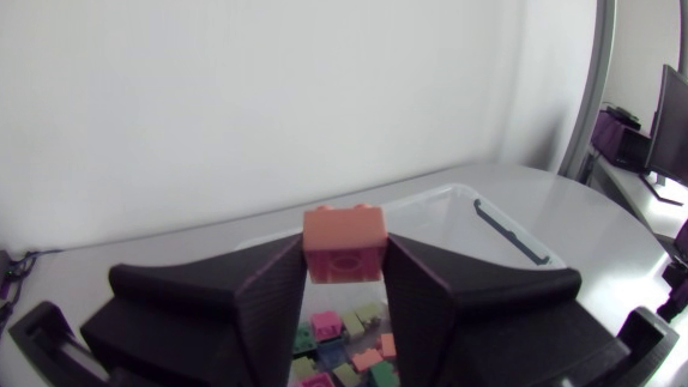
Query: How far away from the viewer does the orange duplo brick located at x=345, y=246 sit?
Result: roughly 3.9 inches
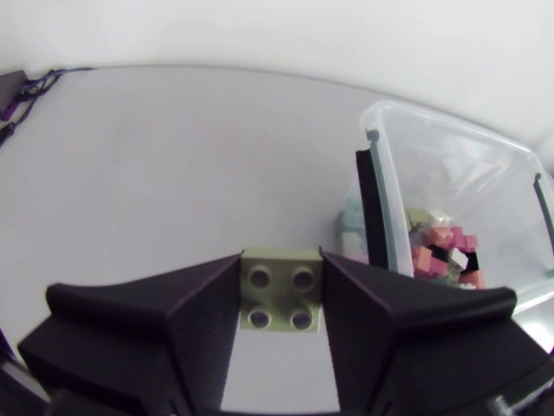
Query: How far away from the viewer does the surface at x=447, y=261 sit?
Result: roughly 12.2 inches
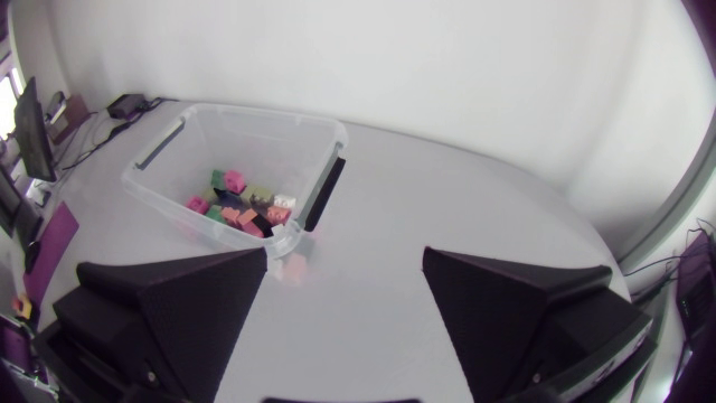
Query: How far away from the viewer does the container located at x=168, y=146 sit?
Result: roughly 13.0 inches
